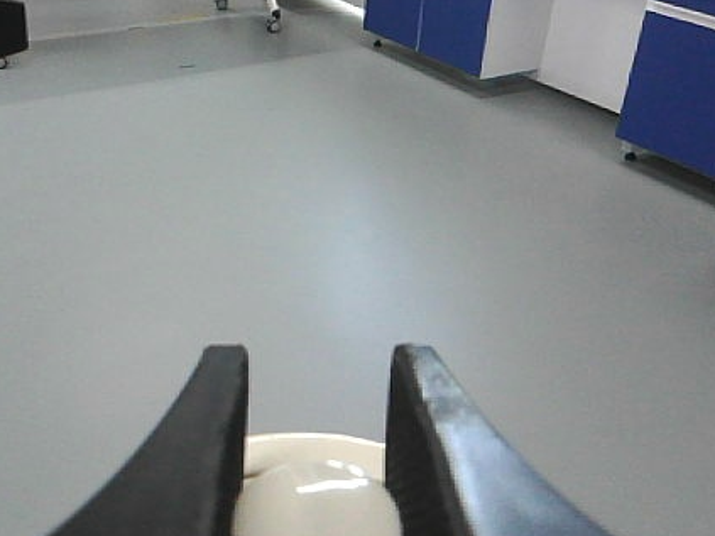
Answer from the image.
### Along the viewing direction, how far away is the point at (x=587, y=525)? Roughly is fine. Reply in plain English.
The camera is separated from the point at (x=587, y=525) by 8 cm.

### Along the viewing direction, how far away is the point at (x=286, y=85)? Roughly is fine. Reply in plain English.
The camera is separated from the point at (x=286, y=85) by 329 cm.

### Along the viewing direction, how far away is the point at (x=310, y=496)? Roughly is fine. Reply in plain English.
The camera is separated from the point at (x=310, y=496) by 12 cm.

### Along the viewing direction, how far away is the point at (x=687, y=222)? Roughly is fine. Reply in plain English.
The camera is separated from the point at (x=687, y=222) by 251 cm.

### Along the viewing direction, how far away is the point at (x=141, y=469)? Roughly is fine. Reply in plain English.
The camera is separated from the point at (x=141, y=469) by 8 cm.

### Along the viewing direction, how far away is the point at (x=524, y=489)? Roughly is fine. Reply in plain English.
The camera is separated from the point at (x=524, y=489) by 9 cm.

